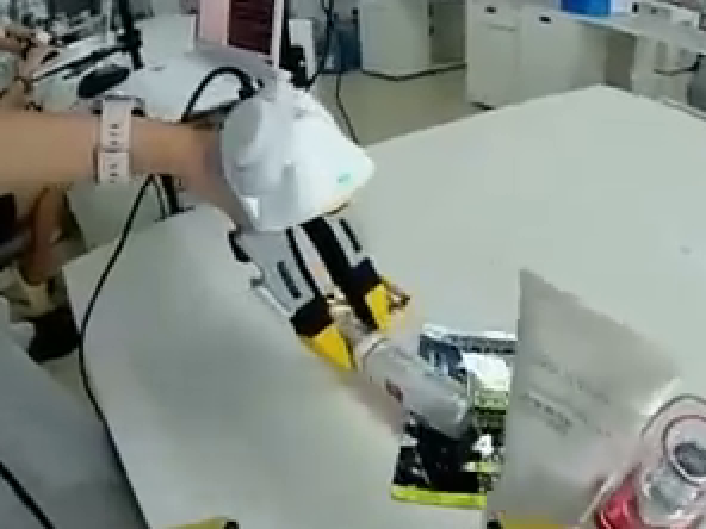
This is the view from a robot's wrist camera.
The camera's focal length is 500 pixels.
closer to camera (point <578, 72> vs point <466, 299>): Point <466, 299>
more remote of point <511, 484> and point <442, 137>: Point <442, 137>
point <318, 325> depth from viewpoint: 13.2 inches
distance camera to point <351, 106>: 127.5 inches
point <511, 484> to point <351, 106> straight line: 128.4 inches
